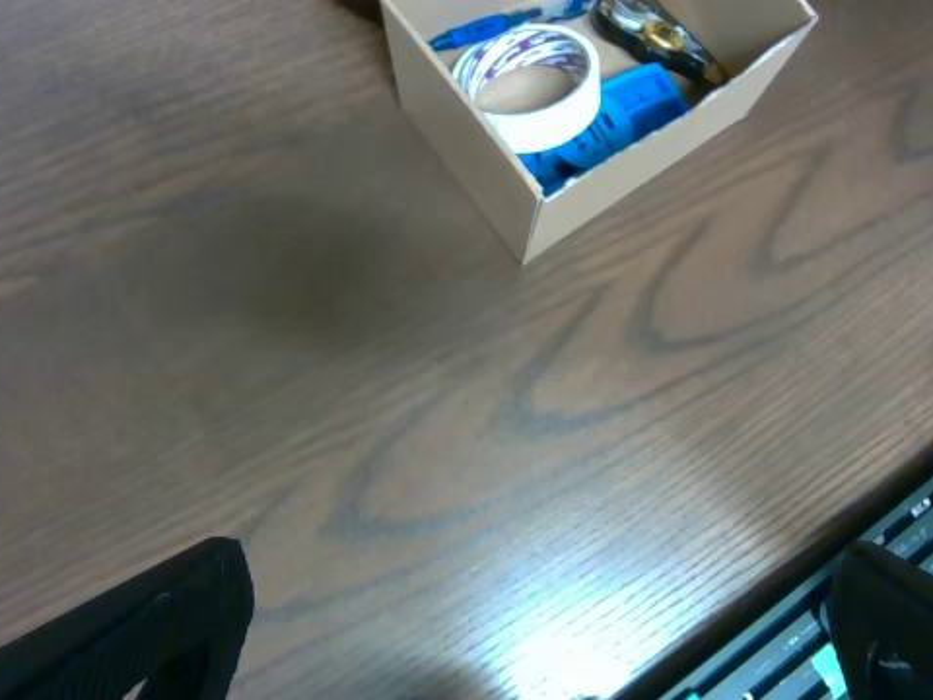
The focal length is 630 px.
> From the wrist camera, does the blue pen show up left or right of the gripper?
left
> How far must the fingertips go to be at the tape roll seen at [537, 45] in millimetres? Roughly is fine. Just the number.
382
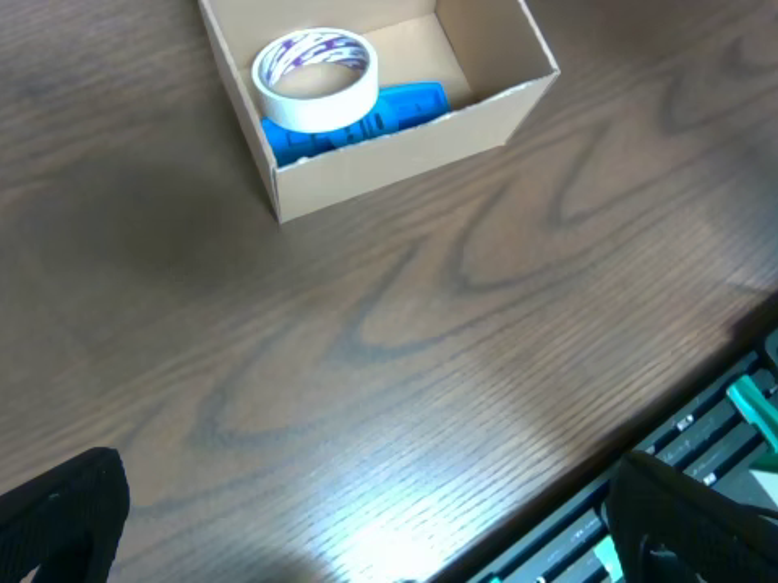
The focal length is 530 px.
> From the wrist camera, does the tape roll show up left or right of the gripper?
left
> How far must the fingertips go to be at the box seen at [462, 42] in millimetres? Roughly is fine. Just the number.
405
